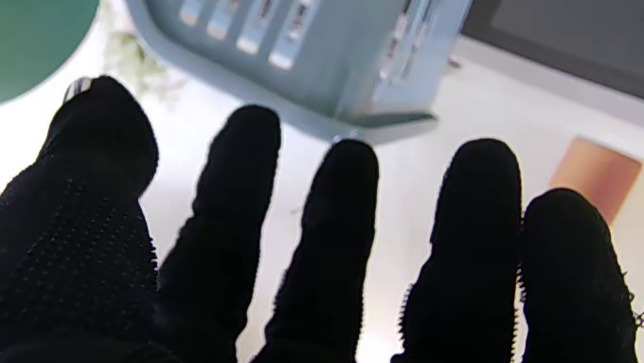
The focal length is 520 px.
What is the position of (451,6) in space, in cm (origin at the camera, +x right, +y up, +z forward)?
(9.8, 13.4, 39.9)

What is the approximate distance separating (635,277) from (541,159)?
146 millimetres

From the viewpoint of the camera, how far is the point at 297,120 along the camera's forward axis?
0.813 feet

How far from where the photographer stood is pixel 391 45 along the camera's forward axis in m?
0.290

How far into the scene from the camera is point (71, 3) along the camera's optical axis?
0.371 metres

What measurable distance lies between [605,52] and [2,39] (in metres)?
0.577

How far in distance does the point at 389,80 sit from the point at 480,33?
370mm

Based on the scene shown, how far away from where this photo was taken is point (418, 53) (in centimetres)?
36.2

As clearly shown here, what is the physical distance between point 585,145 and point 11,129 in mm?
1016

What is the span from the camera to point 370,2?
9.80 inches

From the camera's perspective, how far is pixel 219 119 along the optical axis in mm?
823

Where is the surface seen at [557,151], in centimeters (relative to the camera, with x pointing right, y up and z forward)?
(25.8, 3.5, 60.1)

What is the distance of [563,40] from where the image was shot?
58.9 centimetres

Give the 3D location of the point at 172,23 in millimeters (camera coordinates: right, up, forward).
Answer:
(-81, 86, 270)

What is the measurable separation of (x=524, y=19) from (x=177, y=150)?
21.99 inches

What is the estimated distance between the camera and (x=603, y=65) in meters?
0.571

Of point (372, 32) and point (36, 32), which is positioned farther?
point (36, 32)

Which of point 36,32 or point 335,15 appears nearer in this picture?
point 335,15

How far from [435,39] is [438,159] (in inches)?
11.18

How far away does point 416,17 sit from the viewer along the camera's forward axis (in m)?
0.317
